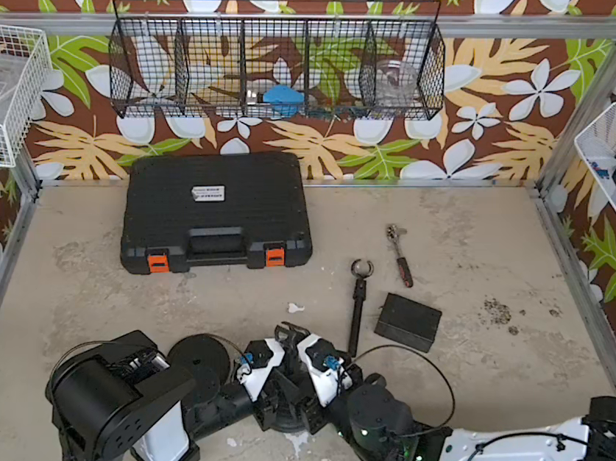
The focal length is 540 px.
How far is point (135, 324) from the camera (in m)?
1.01
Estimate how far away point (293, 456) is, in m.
0.86
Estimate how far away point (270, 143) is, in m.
1.19
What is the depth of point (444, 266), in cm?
109.5
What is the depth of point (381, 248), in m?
1.12
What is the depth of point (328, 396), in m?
0.73
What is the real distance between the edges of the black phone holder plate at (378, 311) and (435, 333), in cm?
10.5
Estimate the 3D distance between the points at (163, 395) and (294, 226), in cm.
57.9
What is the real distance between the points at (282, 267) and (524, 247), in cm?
51.6
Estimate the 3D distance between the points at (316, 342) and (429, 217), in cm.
58.8
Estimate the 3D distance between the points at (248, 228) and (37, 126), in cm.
51.2
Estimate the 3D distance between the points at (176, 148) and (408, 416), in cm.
79.8
